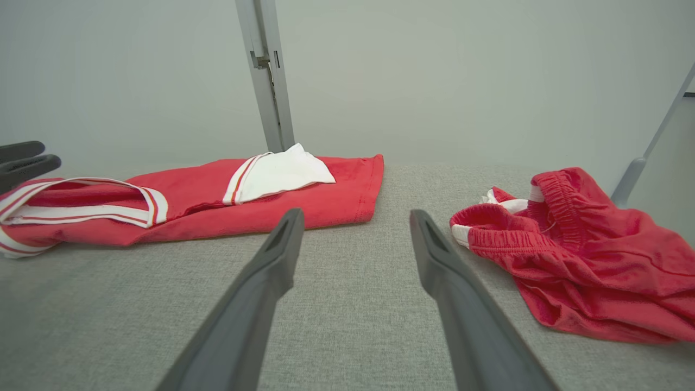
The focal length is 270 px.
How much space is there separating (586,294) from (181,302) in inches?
12.00

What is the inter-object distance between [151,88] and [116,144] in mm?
222

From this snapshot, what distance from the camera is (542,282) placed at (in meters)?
0.201

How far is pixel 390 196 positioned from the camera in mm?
326

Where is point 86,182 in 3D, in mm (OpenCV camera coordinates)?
(-285, -12, 285)

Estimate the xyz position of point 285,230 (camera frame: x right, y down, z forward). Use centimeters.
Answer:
(-2.1, 1.3, 9.5)

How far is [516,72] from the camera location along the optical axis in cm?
60.1

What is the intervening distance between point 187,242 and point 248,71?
495 millimetres

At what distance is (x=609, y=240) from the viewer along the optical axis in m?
0.179

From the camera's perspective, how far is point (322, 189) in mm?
310

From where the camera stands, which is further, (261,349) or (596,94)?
(596,94)

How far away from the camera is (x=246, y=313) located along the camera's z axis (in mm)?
66

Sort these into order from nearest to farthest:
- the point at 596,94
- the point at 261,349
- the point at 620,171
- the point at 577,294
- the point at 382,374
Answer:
the point at 261,349 < the point at 382,374 < the point at 577,294 < the point at 596,94 < the point at 620,171

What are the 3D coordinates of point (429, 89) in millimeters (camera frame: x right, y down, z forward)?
(197, -242, 630)

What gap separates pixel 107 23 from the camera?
57.3 centimetres

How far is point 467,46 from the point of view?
1.898ft

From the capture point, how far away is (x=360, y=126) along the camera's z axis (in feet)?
2.240

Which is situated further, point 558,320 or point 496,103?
point 496,103

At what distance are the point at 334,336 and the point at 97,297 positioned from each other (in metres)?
0.199

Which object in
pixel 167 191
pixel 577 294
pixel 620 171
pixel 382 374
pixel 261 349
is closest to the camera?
pixel 261 349

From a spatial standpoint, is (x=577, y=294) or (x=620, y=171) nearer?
(x=577, y=294)

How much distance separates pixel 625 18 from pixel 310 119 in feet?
2.381

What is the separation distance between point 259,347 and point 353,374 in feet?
0.415
